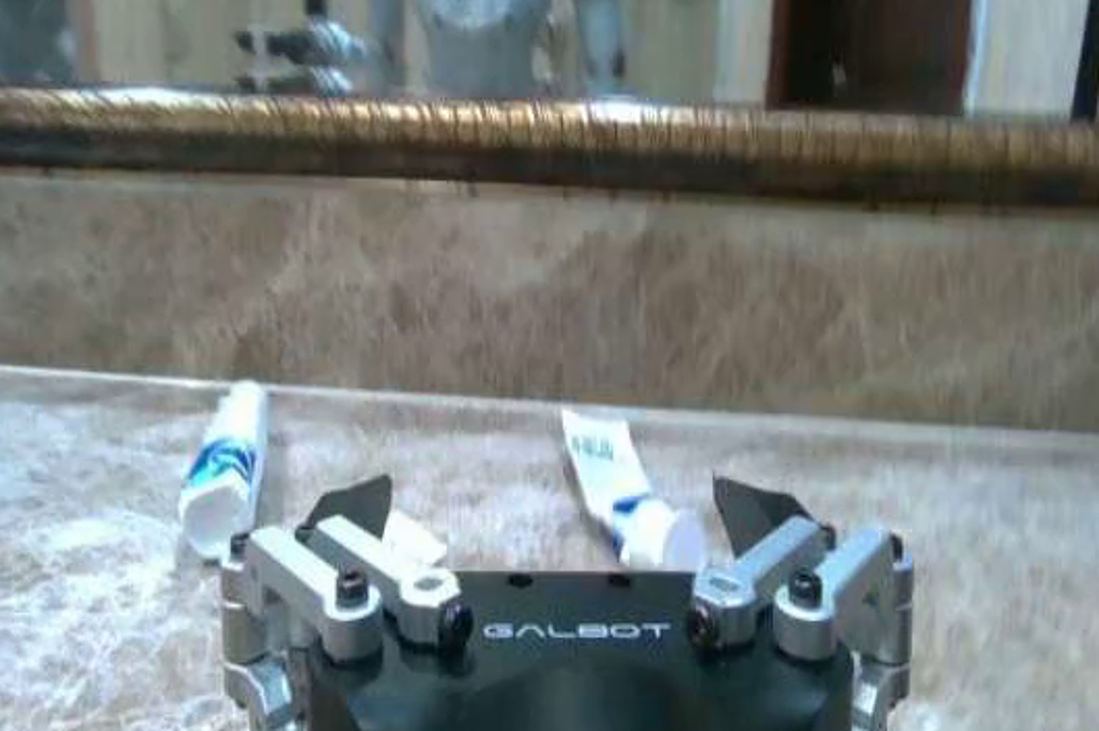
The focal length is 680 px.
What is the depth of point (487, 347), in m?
0.54
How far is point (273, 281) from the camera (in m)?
0.54
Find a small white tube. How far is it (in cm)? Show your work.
Pixel: (219, 497)
Opposite edges: (193, 465), (261, 477)
Span in pixels = √((261 - 193)² + (477 - 465)²) = 69 px
Real span ≈ 3.5 cm
Distance = focal length × real span / span in pixels = 680 × 3.5 / 69 = 34.5 cm
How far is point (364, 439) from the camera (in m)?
0.48
